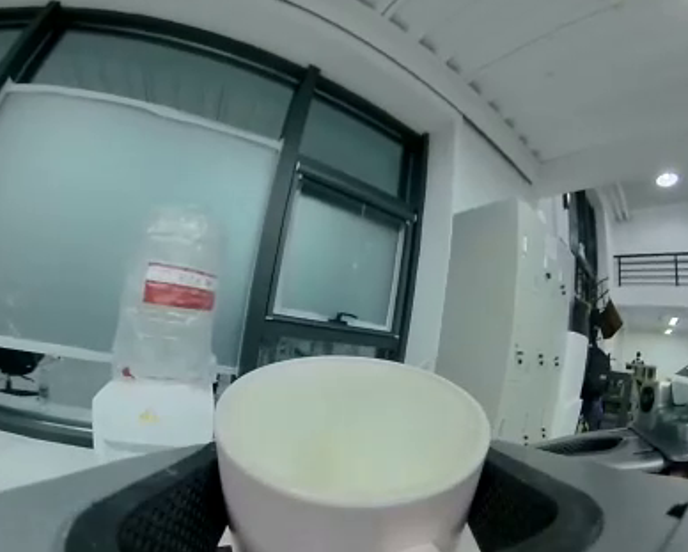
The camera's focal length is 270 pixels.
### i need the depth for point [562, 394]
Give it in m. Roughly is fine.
1.36 m

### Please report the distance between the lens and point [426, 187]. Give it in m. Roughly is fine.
1.74 m

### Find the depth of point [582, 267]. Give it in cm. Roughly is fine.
326 cm

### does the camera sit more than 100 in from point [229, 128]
nope

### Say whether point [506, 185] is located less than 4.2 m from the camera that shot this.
yep

